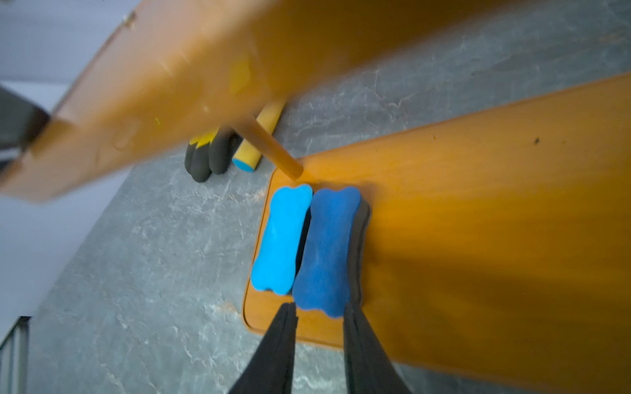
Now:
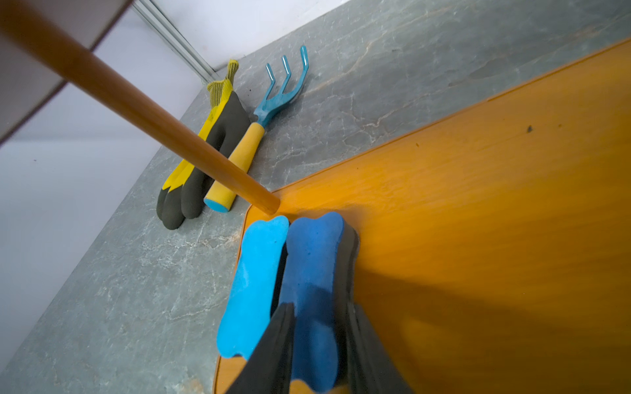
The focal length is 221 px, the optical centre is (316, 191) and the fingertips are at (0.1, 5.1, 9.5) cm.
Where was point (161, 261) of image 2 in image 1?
[190, 209]
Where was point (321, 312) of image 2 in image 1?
[338, 263]
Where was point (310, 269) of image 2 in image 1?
[330, 231]
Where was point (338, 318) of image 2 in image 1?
[350, 269]
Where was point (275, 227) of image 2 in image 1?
[300, 194]
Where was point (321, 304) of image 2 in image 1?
[338, 257]
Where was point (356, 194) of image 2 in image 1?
[372, 173]
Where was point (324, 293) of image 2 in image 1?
[341, 250]
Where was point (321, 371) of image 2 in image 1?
[336, 305]
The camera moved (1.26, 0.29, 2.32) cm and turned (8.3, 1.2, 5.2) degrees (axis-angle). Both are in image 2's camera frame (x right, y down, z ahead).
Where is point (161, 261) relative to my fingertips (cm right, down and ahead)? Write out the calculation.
Match in image 1: (190, 209)
Lens distortion: small
With the camera's turn undone = (190, 209) rotated by (-8.3, -1.2, -5.2) degrees = (184, 254)
Disparity in x = 184 - 161 = 23 px
Pixels from centre = 184 - 316 = -132 px
Depth = (focal length × move right - pixels from centre × move ahead) / disparity = (221 × 1.26 - (-132) × 2.32) / 23 = (278.46 - (-306.24)) / 23 = 584.7 / 23 = 25.4 cm
Right of the camera ≈ -17.9 cm
Down from the camera ≈ 7.5 cm
From the fingertips = (right, down, depth) - fingertips = (-17.9, 7.5, 25.4) - (0.1, 5.1, 9.5) = (-18.0, 2.4, 15.9) cm
Would closing now pinch that exact spot? no
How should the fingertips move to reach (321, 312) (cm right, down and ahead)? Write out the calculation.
Match in image 1: (338, 263)
Lens distortion: small
With the camera's turn undone = (338, 263) rotated by (-8.3, -1.2, -5.2) degrees = (343, 298)
Disparity in x = 343 - 321 = 22 px
Pixels from centre = 343 - 316 = 27 px
Depth = (focal length × move right - pixels from centre × move ahead) / disparity = (221 × 1.26 - 27 × 2.32) / 22 = (278.46 - 62.64) / 22 = 215.82 / 22 = 9.8 cm
Right of the camera ≈ 0.2 cm
Down from the camera ≈ 5.0 cm
From the fingertips = (right, down, depth) - fingertips = (0.2, 5.0, 9.8) - (0.1, 5.1, 9.5) = (0.1, -0.1, 0.3) cm
Would closing now pinch that exact spot? yes
